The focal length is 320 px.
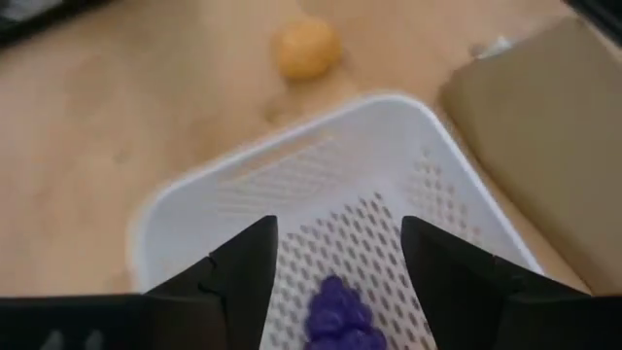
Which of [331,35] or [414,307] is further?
[331,35]

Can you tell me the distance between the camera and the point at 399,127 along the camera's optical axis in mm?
185

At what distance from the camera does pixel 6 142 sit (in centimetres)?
25.8

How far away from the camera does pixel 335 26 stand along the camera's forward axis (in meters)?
0.249

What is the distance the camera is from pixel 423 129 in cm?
17.9

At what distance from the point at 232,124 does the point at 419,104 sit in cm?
13.4

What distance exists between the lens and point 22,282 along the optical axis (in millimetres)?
217

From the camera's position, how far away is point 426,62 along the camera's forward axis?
22.8 cm

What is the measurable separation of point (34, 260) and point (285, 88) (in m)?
0.218

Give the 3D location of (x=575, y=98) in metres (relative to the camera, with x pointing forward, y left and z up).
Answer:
(0.193, -0.163, 0.049)

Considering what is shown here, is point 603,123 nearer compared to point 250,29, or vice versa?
point 603,123

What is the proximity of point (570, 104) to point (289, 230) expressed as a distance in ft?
0.628

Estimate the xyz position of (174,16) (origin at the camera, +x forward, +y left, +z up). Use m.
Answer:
(0.277, 0.123, 0.144)

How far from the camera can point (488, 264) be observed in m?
0.070

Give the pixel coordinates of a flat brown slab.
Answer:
(544, 116)

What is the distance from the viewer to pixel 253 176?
0.176m

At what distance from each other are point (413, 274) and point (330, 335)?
2.73 inches

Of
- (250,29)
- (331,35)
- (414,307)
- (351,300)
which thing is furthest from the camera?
(250,29)
